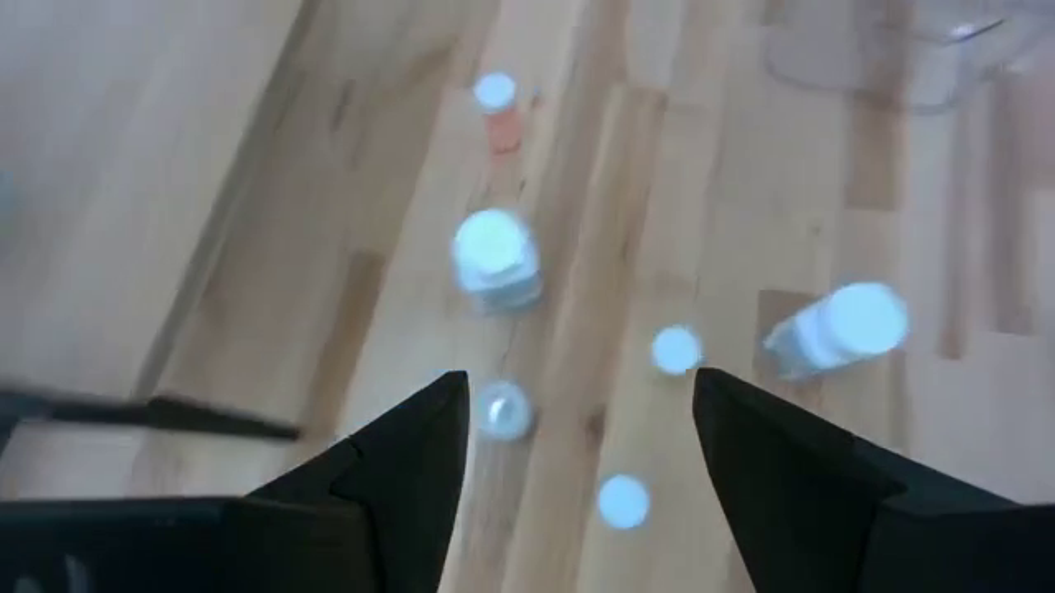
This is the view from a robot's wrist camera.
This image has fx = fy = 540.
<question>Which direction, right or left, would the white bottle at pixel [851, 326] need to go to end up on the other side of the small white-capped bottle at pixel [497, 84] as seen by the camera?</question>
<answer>left</answer>
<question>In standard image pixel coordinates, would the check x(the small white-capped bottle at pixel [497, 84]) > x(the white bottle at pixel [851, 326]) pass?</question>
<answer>no</answer>
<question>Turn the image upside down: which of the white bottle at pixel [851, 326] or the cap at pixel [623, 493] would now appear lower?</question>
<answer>the white bottle</answer>
